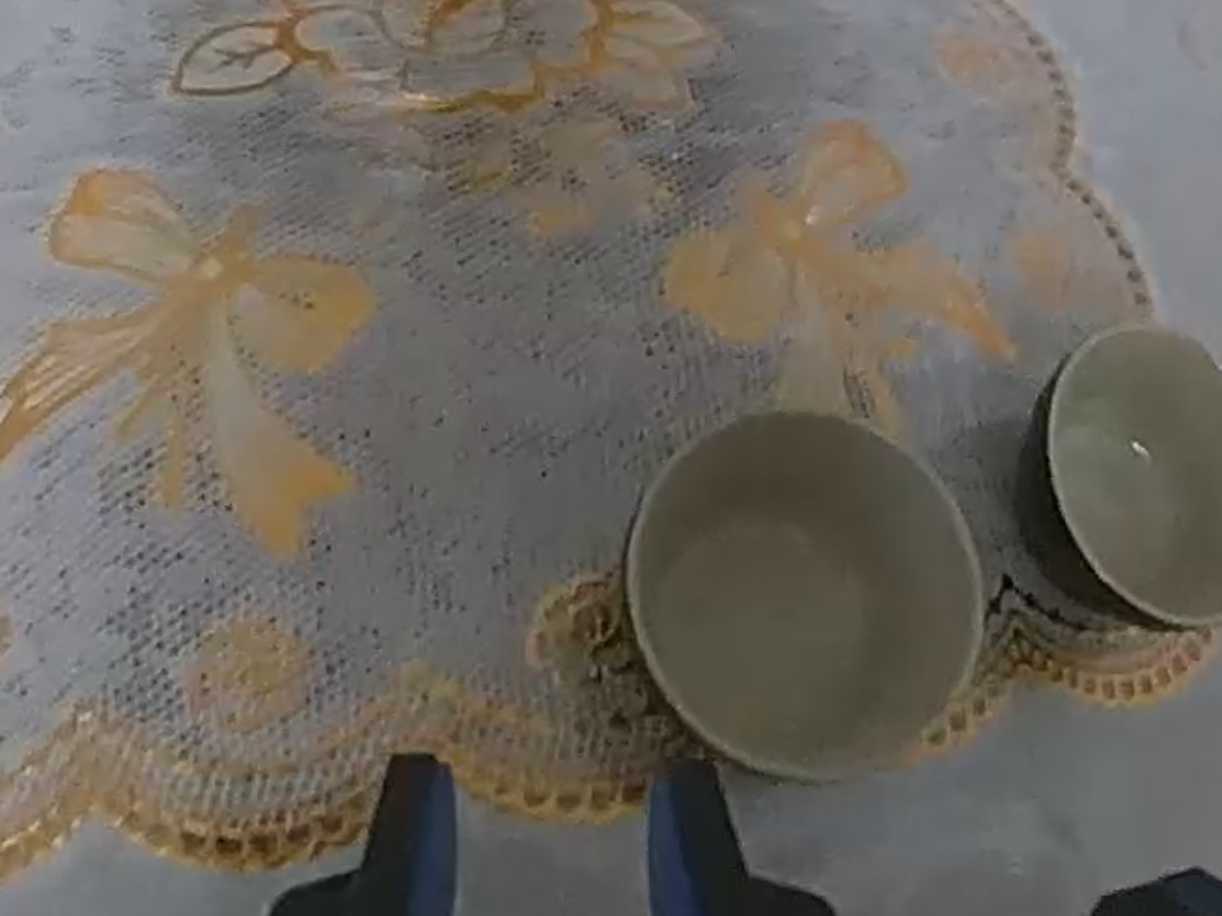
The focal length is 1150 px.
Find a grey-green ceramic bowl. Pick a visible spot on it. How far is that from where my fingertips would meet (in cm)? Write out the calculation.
Where the fingertips would meet: at (542, 796), depth: about 13.1 cm
Grey-green ceramic bowl: at (799, 558), depth: about 19.2 cm
Forward = object depth - fingertip depth = 19.2 - 13.1 = 6.1 cm
Right of the fingertips: about 4.4 cm
Down from the fingertips: about -2.4 cm
Total distance = sqrt(forward^2 + right^2 + down^2) = sqrt(6.1^2 + 4.4^2 + (-2.4)^2) = 7.9 cm
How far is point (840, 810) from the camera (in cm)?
19.5
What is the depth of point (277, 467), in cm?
20.0
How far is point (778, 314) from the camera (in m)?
0.224
